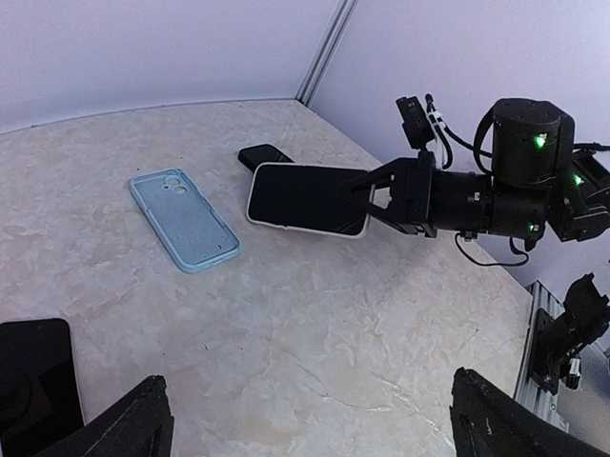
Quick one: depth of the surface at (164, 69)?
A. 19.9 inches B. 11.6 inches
A. 19.9 inches
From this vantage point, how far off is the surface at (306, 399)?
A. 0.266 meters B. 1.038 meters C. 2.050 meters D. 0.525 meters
A. 0.266 meters
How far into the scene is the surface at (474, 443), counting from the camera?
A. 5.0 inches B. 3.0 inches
B. 3.0 inches
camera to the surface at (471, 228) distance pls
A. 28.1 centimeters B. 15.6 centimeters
A. 28.1 centimeters
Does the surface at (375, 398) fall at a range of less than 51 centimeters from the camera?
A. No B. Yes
B. Yes
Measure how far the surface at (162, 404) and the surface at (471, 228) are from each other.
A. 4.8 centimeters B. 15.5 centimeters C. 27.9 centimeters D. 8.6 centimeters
C. 27.9 centimeters
